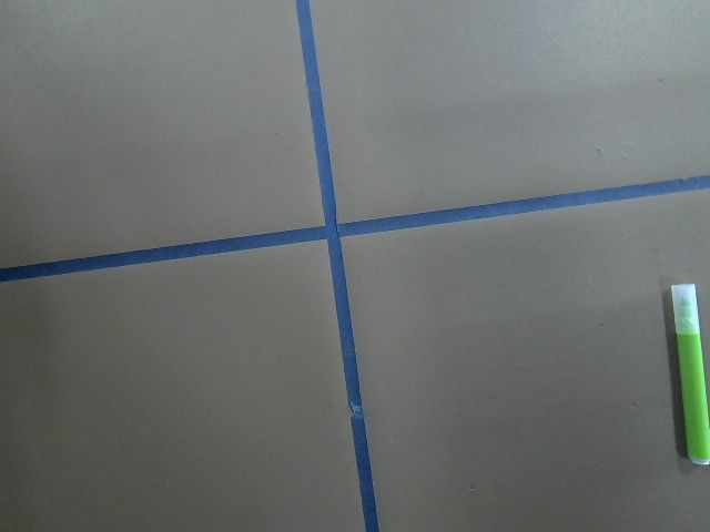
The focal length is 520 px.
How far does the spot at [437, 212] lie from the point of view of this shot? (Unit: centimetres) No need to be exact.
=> About 39 centimetres from the camera.
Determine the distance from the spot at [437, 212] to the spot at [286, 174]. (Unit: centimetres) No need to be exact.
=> My estimate is 12 centimetres.
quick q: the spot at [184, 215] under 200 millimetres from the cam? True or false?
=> False
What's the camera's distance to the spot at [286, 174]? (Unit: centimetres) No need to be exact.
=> The camera is 39 centimetres from the spot at [286, 174].
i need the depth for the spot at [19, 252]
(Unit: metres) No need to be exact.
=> Looks like 0.39 metres.
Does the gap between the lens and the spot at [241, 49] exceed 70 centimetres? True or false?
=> False
